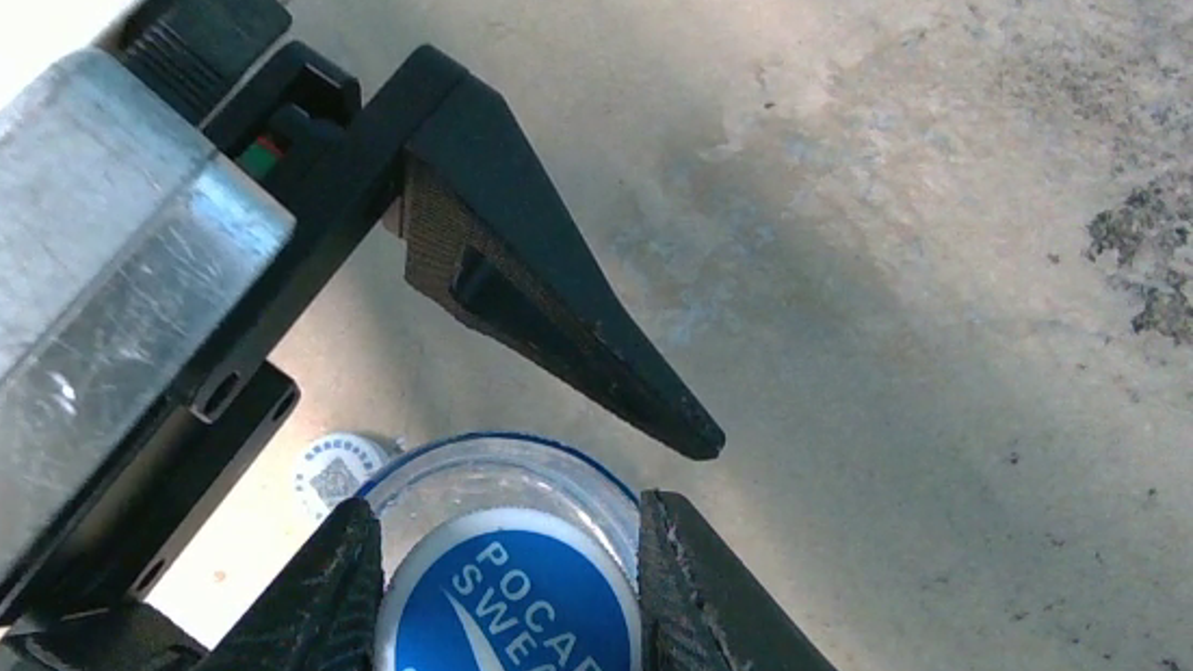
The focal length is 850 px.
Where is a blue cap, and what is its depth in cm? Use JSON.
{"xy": [507, 641], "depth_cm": 8.6}
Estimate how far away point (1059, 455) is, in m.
0.242
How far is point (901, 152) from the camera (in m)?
0.277
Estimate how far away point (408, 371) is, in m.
0.267
